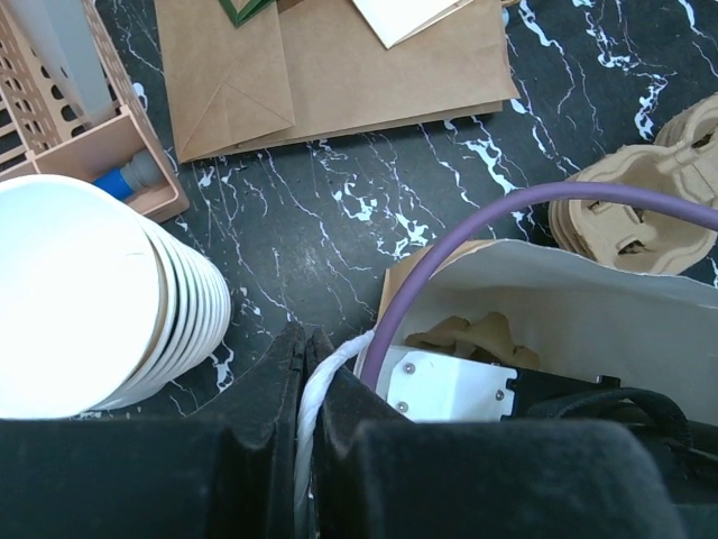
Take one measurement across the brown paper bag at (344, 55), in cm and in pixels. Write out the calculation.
True span ≈ 30.6 cm
Endpoints: (166, 81), (502, 33)
Span in pixels = √((502 − 166)² + (81 − 33)²) = 339 px
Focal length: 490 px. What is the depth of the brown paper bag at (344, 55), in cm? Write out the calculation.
Depth = focal length × true span ÷ span in pixels = 490 × 30.6 ÷ 339 = 44.2 cm
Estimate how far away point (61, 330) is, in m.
0.179
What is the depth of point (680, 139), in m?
0.389
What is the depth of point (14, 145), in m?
0.457
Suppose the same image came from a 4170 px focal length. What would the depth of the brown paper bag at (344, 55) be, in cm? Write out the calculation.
Depth = focal length × true span ÷ span in pixels = 4170 × 30.6 ÷ 339 = 376.4 cm
